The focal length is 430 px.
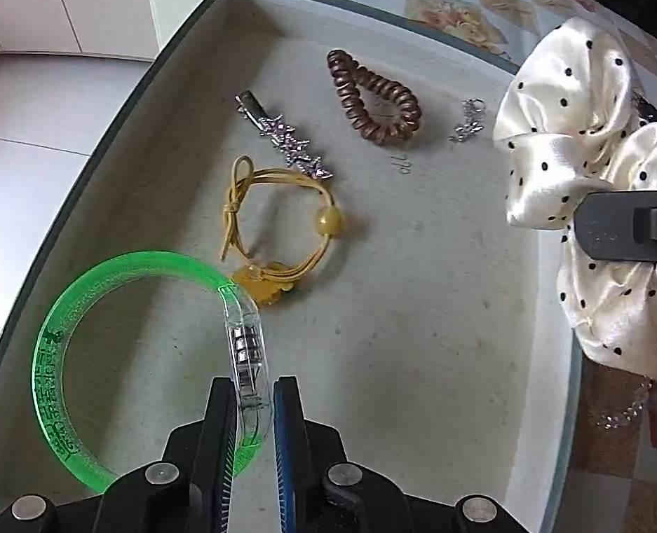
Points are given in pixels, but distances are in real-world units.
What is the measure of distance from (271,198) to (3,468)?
0.16 meters

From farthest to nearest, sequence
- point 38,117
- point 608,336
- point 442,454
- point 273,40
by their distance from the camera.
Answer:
point 38,117
point 273,40
point 442,454
point 608,336

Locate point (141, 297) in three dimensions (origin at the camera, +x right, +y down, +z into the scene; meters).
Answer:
(-0.075, 0.012, 0.161)

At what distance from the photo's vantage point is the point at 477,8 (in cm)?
30.5

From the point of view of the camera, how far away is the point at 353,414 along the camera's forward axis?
0.16m

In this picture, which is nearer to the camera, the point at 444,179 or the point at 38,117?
the point at 444,179

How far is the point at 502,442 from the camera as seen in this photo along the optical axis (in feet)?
0.55

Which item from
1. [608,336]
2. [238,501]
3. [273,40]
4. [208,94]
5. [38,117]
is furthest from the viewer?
[38,117]

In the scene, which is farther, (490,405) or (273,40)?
(273,40)

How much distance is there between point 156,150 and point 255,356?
121mm

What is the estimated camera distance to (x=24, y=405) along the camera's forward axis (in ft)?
0.43

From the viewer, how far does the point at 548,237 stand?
0.675 ft

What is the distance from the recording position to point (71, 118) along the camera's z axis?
84.8 cm

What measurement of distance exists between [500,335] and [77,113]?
1.02m

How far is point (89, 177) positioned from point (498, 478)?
211mm

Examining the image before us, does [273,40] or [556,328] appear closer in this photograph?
[556,328]

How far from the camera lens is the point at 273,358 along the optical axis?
0.16 m

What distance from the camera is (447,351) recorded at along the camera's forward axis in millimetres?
178

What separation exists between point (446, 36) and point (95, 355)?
0.803ft

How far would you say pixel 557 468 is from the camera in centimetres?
13.9

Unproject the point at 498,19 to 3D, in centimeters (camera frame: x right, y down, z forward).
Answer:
(15.2, -20.5, 30.4)

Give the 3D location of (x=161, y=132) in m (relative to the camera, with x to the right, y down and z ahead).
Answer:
(-0.079, -0.066, 0.192)

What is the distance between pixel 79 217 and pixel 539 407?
0.21 meters
